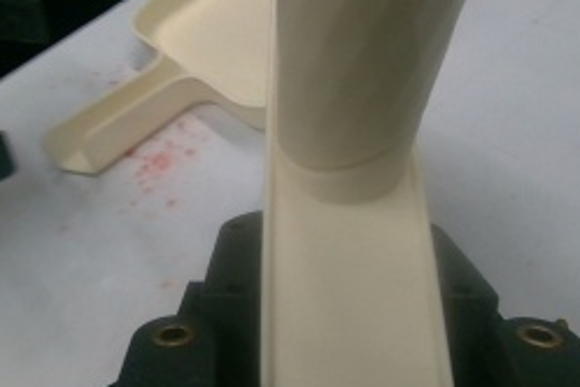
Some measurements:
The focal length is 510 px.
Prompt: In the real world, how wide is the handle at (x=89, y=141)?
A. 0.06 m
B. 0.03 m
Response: B

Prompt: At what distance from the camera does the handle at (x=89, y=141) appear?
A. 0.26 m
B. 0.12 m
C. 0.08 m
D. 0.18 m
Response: A

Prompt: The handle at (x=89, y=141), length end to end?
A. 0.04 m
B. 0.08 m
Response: B

